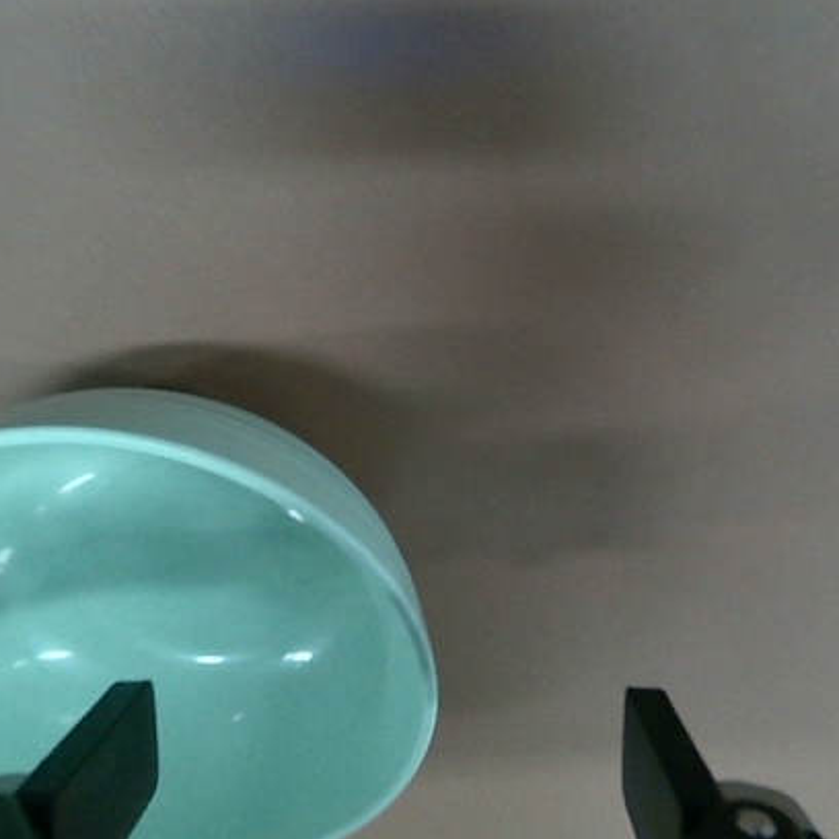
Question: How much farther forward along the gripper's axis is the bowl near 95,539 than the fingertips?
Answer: About 5cm

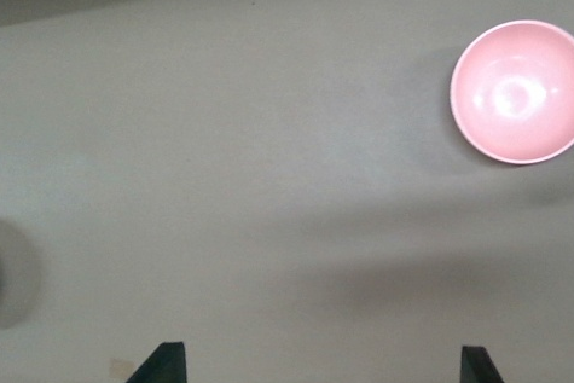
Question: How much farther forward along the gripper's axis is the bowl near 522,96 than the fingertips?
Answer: About 33cm

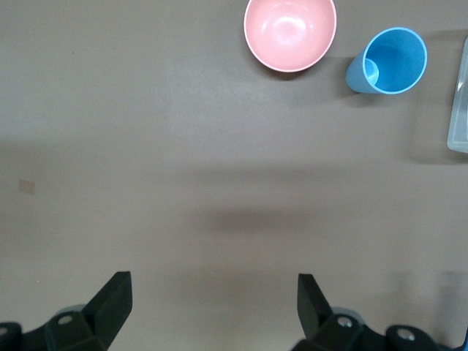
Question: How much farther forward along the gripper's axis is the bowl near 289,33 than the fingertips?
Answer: About 32cm

